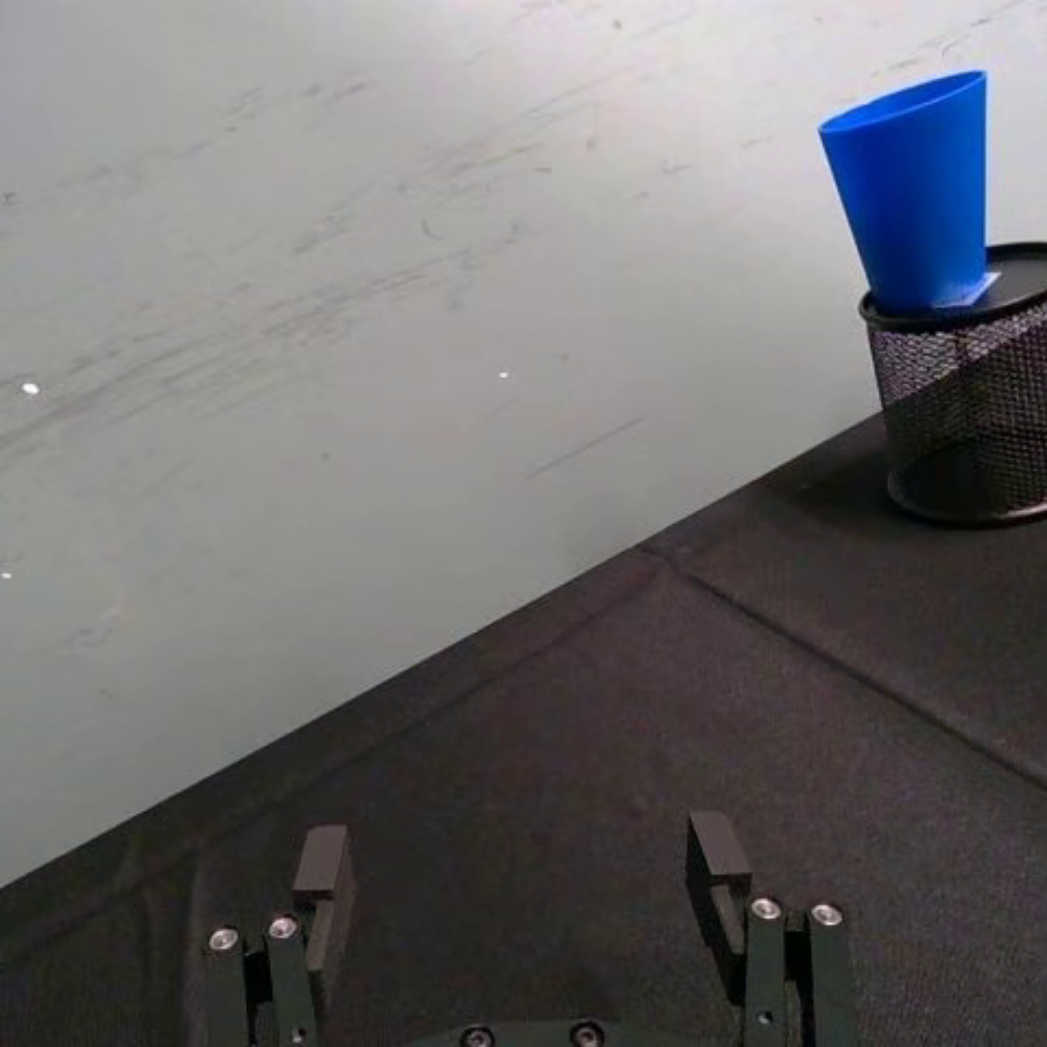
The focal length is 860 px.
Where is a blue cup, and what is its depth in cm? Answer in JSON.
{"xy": [906, 153], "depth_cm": 33.2}
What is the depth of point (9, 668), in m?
0.652
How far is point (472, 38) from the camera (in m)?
0.613
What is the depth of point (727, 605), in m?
0.394
